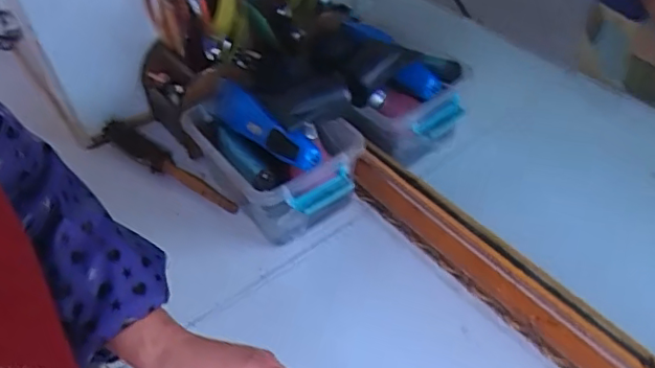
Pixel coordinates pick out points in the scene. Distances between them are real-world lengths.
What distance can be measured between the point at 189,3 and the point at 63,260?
43.8 centimetres

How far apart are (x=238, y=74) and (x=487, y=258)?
0.383m

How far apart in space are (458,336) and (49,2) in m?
0.699

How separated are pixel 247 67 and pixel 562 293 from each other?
461mm

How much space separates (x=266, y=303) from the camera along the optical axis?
0.683m

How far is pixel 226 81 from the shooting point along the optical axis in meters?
0.724

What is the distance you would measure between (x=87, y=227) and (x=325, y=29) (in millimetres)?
479

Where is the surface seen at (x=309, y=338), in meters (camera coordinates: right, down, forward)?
(-0.020, 0.166, 0.663)

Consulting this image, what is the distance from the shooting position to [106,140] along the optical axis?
84.0 cm

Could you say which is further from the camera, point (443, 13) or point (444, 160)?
point (443, 13)

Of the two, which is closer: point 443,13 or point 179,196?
point 179,196

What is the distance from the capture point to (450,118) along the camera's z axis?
28.04 inches

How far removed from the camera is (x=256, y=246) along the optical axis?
70.3cm

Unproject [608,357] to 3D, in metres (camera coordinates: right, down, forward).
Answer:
(0.237, 0.146, 0.519)

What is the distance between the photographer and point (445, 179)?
825 mm

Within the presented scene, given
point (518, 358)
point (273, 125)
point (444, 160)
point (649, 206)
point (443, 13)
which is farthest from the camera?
point (443, 13)

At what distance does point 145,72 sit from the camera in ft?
2.735

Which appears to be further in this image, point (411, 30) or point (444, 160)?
point (411, 30)

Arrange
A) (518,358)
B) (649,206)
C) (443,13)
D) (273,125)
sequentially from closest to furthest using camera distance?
(518,358), (273,125), (649,206), (443,13)

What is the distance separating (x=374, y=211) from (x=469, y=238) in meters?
0.134

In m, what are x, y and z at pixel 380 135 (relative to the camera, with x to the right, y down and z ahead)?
(0.061, -0.056, 0.705)

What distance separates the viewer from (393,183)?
679 mm

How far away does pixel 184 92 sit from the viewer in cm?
74.5
